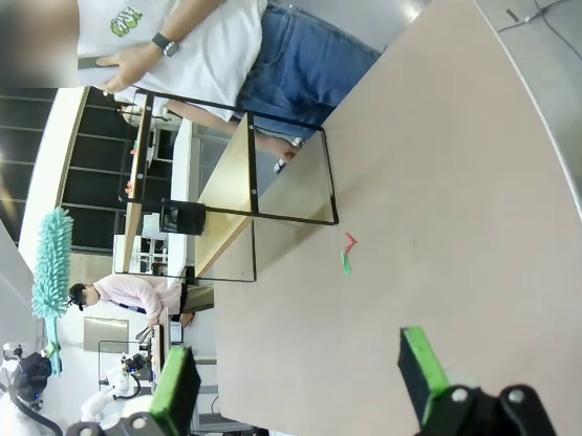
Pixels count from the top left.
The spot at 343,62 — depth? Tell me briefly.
Around 32.4 in.
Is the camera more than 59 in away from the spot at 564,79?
no
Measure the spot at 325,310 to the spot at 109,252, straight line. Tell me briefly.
Looks like 235.8 in.
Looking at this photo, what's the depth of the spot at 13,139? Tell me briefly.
Roughly 205.3 in.
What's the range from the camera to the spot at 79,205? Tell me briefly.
Maybe 221.7 in.
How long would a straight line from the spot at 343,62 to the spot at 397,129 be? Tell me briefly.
Approximately 15.0 in.
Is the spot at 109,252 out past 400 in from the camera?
no
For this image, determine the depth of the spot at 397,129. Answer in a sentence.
Its depth is about 20.7 in.
